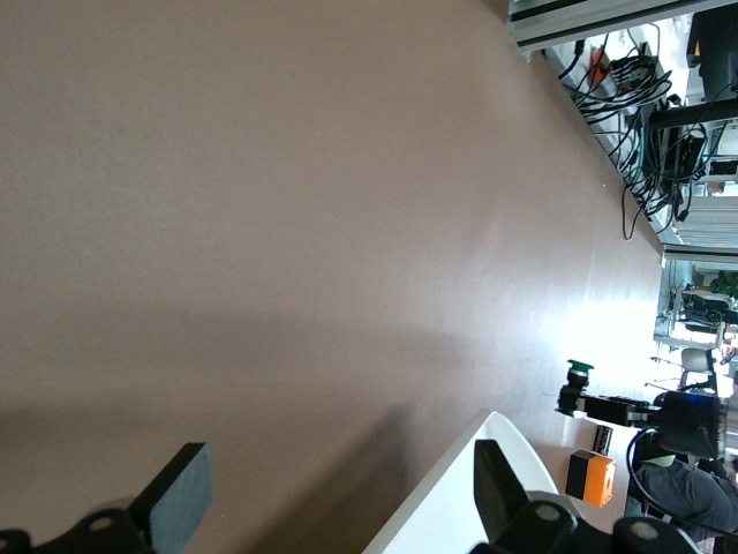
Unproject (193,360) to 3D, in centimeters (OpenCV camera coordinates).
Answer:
(-10.3, 4.5, 25.6)

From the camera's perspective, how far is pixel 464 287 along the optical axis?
1.580 ft

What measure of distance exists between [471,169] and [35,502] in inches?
16.86

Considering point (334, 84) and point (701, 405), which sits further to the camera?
point (701, 405)

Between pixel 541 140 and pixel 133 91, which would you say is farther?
pixel 541 140

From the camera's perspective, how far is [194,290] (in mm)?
252

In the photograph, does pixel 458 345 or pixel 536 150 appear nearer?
pixel 458 345

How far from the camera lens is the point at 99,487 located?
22.5 centimetres

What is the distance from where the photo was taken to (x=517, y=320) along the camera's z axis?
59.6 centimetres

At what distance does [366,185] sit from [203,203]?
0.137m

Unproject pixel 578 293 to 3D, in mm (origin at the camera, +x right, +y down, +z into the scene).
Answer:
(369, 21, 798)

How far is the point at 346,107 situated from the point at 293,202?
3.36 inches

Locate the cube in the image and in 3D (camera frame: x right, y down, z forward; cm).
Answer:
(590, 476), at (41.2, 36.6, 83.7)

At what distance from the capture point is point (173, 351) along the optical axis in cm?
24.6

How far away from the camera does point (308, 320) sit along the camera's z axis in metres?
0.319

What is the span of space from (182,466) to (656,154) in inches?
46.36

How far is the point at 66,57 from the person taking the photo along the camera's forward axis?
0.196 meters

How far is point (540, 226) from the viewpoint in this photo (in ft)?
2.055
